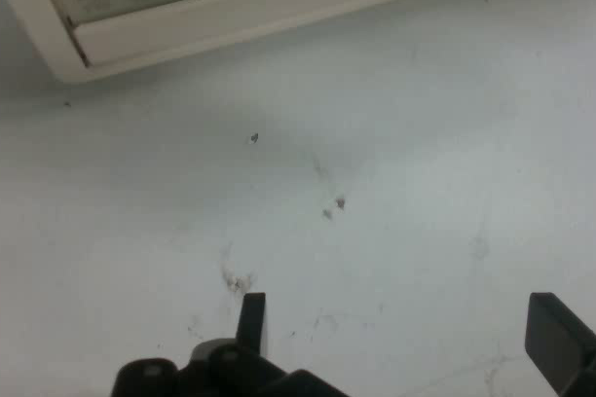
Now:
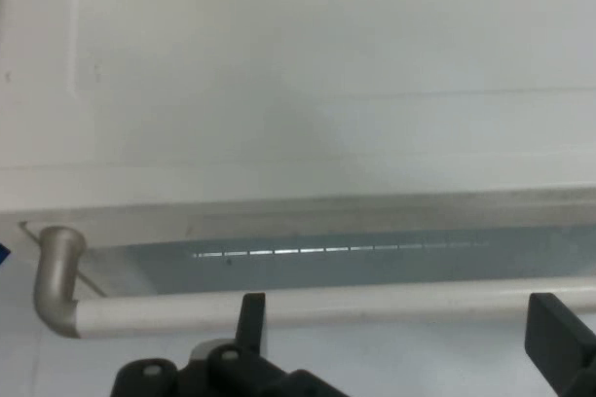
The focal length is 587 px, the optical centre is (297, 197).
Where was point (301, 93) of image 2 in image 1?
out of view
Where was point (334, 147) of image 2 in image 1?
out of view
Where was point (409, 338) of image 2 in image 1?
[466, 24]
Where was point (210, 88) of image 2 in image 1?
out of view
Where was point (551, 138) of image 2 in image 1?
out of view
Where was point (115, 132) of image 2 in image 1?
out of view
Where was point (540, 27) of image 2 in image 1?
out of view
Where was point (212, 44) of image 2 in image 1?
out of view
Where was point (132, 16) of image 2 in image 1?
out of view
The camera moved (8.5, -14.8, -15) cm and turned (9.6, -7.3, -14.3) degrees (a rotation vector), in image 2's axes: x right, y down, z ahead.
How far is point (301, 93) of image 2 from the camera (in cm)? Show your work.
Same point in image 1: out of view, so can't triangulate
Estimated depth ≈ 29.5 cm
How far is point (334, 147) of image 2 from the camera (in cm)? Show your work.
Same point in image 1: out of view, so can't triangulate
Estimated depth ≈ 28.5 cm
